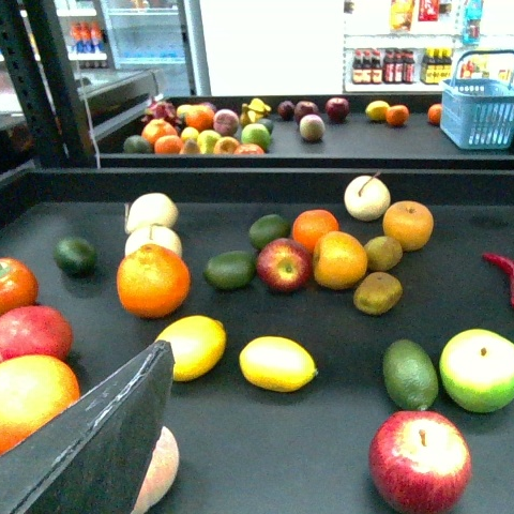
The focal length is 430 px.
what's the forward distance to the lemon seen at <277, 363> from the fingertips along the gripper's axis
In inches, please. If it isn't there, say 'none'.
10.8 inches

Find a green oval fruit. Give the pixel, then the depth in inches. If it isn't there, say 'none'.
<409, 373>, 17.8 inches

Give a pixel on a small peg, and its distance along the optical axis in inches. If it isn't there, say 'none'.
none

